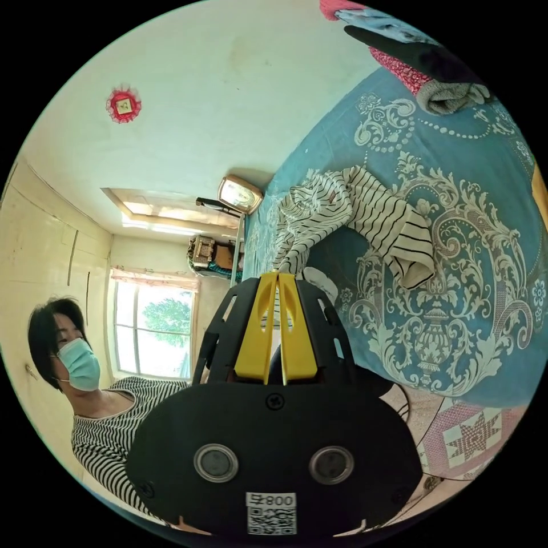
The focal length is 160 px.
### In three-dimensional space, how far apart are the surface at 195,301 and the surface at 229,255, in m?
Approximately 1.37 meters

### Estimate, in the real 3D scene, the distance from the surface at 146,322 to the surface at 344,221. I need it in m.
Approximately 4.41 meters

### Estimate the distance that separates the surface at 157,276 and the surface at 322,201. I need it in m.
Approximately 3.68 meters

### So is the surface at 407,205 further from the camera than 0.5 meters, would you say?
No

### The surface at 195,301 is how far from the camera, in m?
Approximately 3.34 meters

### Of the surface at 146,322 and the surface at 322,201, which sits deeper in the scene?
The surface at 146,322

